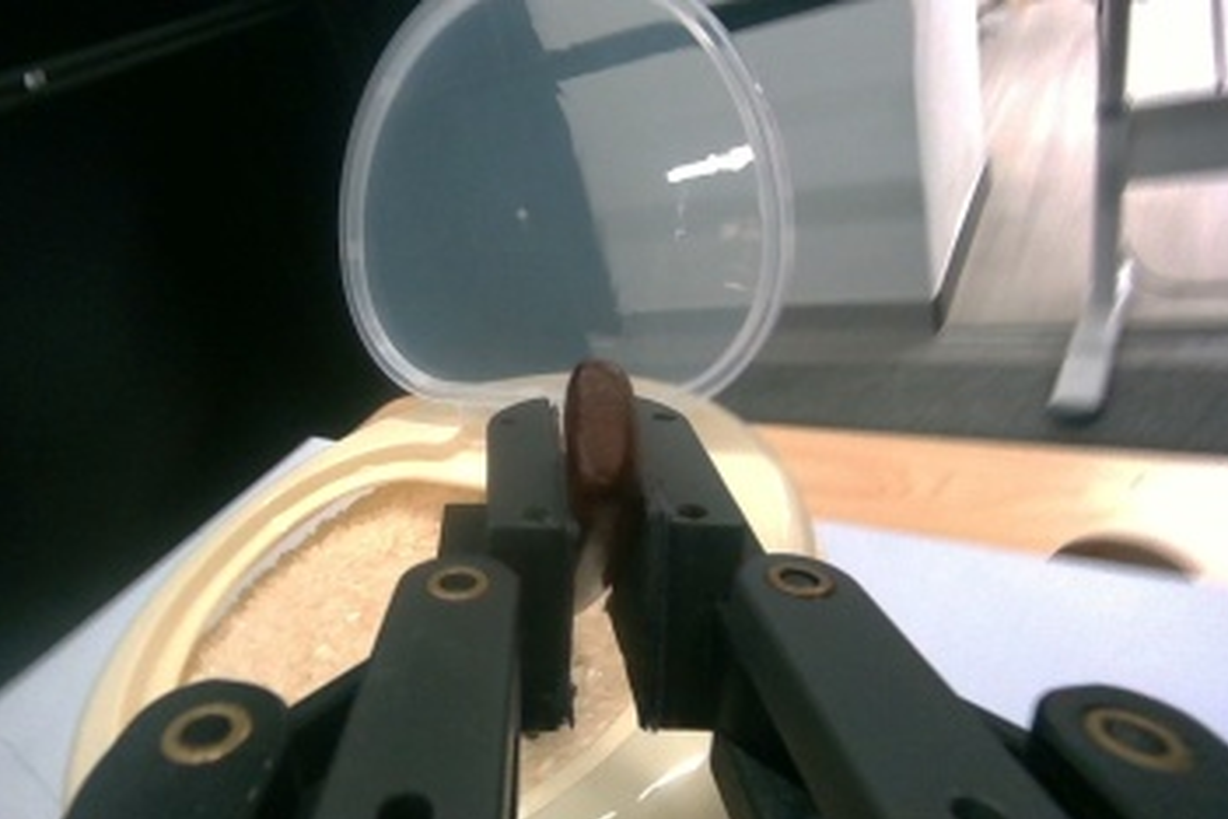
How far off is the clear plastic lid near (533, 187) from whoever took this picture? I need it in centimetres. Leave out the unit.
22.6
